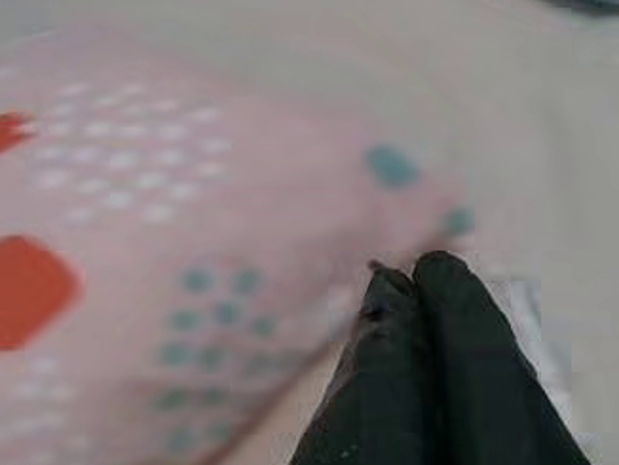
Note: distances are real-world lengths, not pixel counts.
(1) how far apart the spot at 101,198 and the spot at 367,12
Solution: 480 millimeters
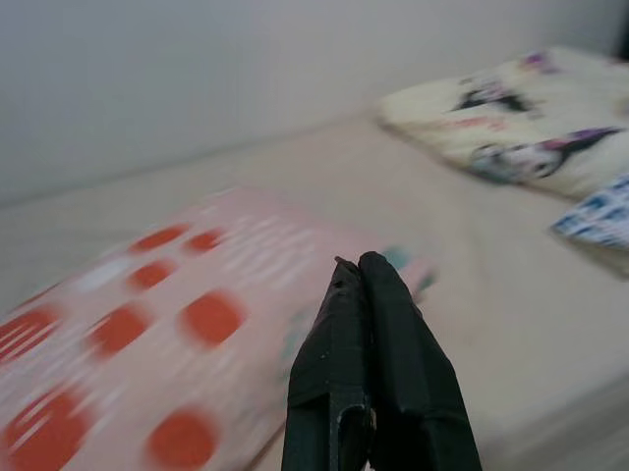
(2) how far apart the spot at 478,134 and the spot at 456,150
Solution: 60 millimeters
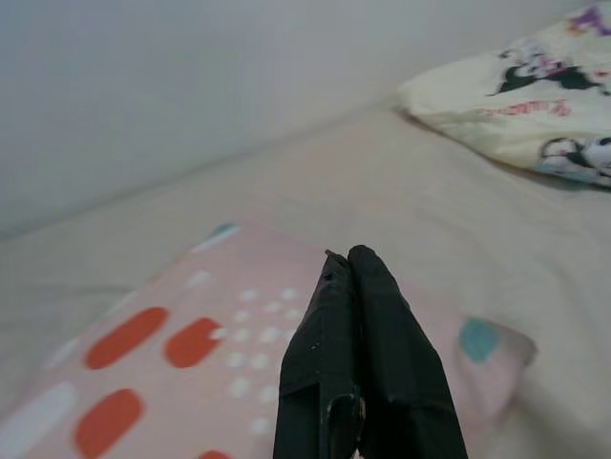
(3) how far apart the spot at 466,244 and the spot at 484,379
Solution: 260 millimeters
